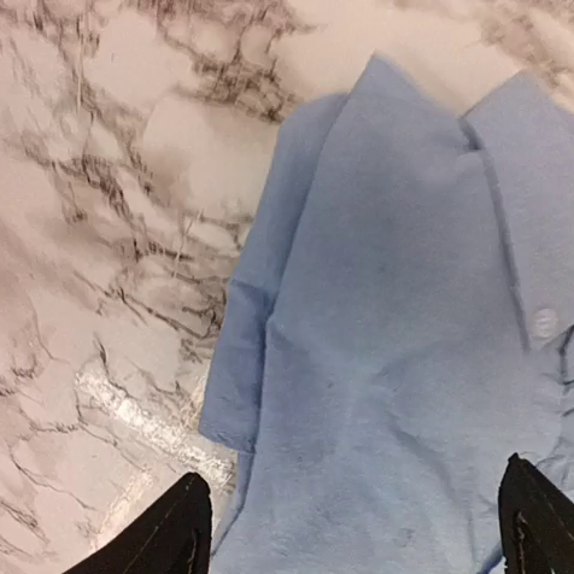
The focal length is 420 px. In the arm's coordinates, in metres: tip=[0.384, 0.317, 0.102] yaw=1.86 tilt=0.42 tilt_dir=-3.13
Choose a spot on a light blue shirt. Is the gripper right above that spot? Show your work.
Light blue shirt: at (447, 306)
Going straight down, the gripper lands at: (329, 411)
Offset right in the picture ~ 0.044 m
Offset up in the picture ~ 0.041 m
Picture right, in the arm's axes = (cos(yaw), sin(yaw)) = (cos(1.86), sin(1.86)) = (-0.285, 0.958)
Picture up, in the arm's axes = (-sin(yaw), cos(yaw)) = (-0.958, -0.285)
Move = offset right * picture right + offset up * picture up = 0.044 * (-0.285, 0.958) + 0.041 * (-0.958, -0.285) = (-0.052, 0.030) m
Target = tip + move = (0.384, 0.317) + (-0.052, 0.030) = (0.332, 0.347) m
Length of the move = sqrt((-0.052)**2 + 0.030**2) = 0.060 m
Lined up (within 0.02 m)? 0.060 >= 0.02, so no
